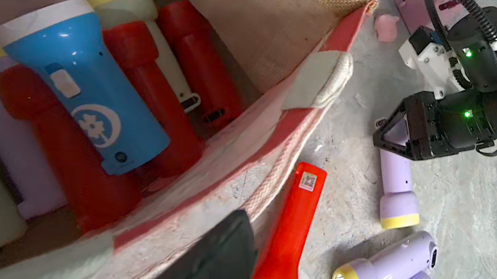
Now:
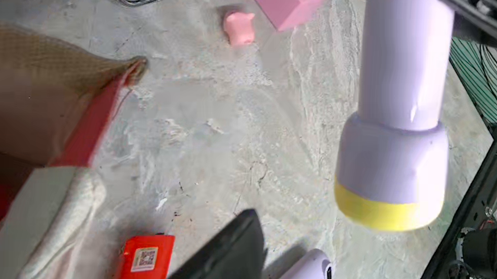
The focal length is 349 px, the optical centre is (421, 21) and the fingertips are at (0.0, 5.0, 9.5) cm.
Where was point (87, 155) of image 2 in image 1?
[345, 47]
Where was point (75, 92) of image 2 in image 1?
[333, 14]
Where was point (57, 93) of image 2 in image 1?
[321, 14]
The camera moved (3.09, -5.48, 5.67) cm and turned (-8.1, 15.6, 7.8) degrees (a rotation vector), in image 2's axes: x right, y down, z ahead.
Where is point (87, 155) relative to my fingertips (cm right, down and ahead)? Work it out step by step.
Match in image 1: (345, 47)
Lens distortion: small
Corrected for the turn = (345, 47) rotated by (8.1, -15.6, -7.8) degrees = (238, 16)
Disparity in x = 238 - 87 = 151 px
Pixels from centre = 238 - 421 = -183 px
Depth = (focal length * move right - pixels from centre * move ahead) / disparity = (349 * 3.09 - (-183) * 5.67) / 151 = (1078.41 - (-1037.61)) / 151 = 2116.02 / 151 = 14.0 cm
Right of the camera ~ -13.5 cm
Down from the camera ~ 5.0 cm
Offset = (right, down, depth) - fingertips = (-13.5, 5.0, 14.0) - (0.0, 5.0, 9.5) = (-13.5, 0.0, 4.5) cm
Between the fingers? no
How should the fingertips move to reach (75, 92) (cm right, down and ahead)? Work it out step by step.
Match in image 1: (333, 14)
Lens distortion: small
Corrected for the turn = (333, 14) rotated by (8.1, -15.6, -7.8) degrees = (216, -19)
Disparity in x = 216 - 75 = 141 px
Pixels from centre = 216 - 421 = -205 px
Depth = (focal length * move right - pixels from centre * move ahead) / disparity = (349 * 3.09 - (-205) * 5.67) / 141 = (1078.41 - (-1162.35)) / 141 = 2240.76 / 141 = 15.9 cm
Right of the camera ~ -15.9 cm
Down from the camera ~ 3.0 cm
Offset = (right, down, depth) - fingertips = (-15.9, 3.0, 15.9) - (0.0, 5.0, 9.5) = (-15.9, -2.0, 6.4) cm
Between the fingers? no
